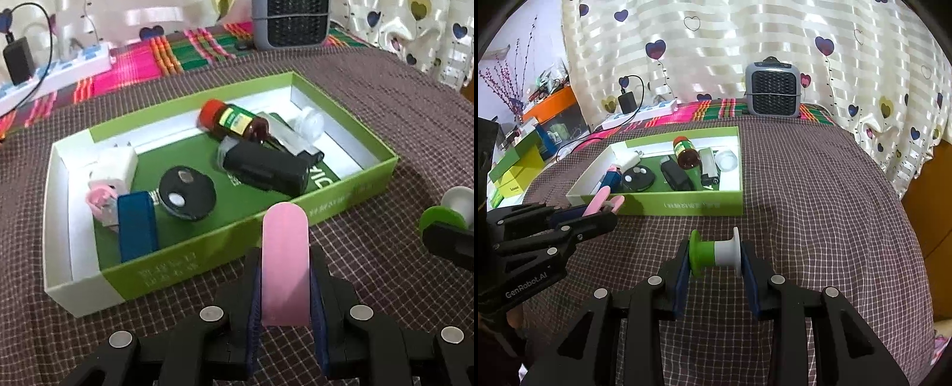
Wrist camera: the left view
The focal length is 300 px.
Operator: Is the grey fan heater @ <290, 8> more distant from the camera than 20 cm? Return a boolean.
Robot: true
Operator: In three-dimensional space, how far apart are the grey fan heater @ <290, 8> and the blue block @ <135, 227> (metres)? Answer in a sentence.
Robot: The actual distance between the grey fan heater @ <290, 8> and the blue block @ <135, 227> is close to 0.343 m.
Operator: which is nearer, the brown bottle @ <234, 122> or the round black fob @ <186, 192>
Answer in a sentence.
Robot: Comparing the brown bottle @ <234, 122> and the round black fob @ <186, 192>, the smaller distance from the camera belongs to the round black fob.
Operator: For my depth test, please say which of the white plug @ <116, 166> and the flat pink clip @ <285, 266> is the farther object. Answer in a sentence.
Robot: Of the two, the white plug @ <116, 166> and the flat pink clip @ <285, 266>, the farther is the white plug.
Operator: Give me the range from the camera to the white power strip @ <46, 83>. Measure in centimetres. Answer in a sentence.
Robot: Looking through the camera, the white power strip @ <46, 83> is about 36.3 cm away.
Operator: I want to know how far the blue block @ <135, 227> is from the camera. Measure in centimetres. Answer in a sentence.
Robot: The blue block @ <135, 227> is at a depth of 17.0 cm.
